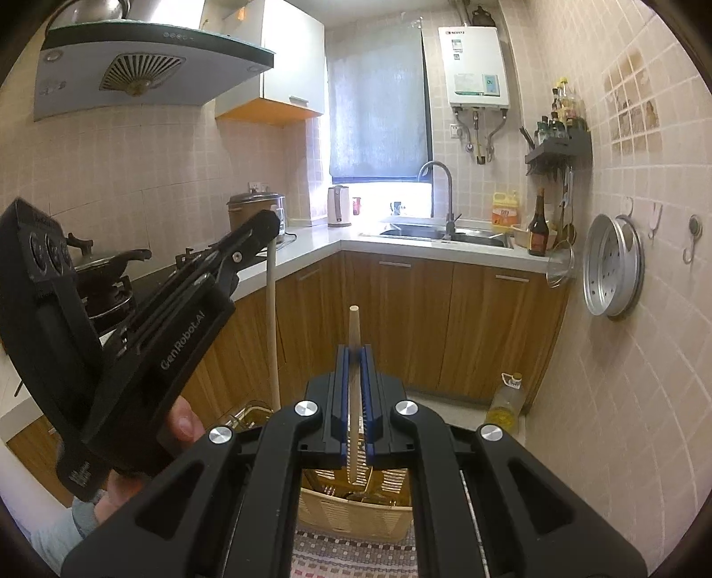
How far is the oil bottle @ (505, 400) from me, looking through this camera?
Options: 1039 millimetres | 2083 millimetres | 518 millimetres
1039 millimetres
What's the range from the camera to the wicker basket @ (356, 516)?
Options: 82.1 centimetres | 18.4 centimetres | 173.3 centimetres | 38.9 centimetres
18.4 centimetres
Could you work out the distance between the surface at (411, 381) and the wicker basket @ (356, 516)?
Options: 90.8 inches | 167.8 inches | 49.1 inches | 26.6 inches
49.1 inches
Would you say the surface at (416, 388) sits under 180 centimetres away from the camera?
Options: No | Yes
Yes
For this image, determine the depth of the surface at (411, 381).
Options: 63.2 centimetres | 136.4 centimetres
136.4 centimetres
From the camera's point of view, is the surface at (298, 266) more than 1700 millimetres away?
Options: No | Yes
No
